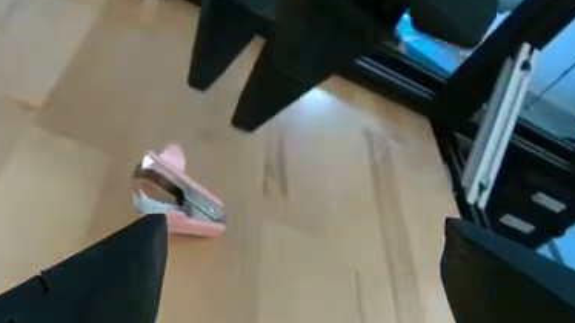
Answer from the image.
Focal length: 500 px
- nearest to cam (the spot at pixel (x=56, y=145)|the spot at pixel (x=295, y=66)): spot at pixel (x=295, y=66)
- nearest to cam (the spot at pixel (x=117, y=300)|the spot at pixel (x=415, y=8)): spot at pixel (x=117, y=300)
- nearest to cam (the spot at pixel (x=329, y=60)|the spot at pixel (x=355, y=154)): spot at pixel (x=329, y=60)
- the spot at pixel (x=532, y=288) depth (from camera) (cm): 7.8
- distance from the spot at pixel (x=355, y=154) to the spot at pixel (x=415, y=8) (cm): 24.4
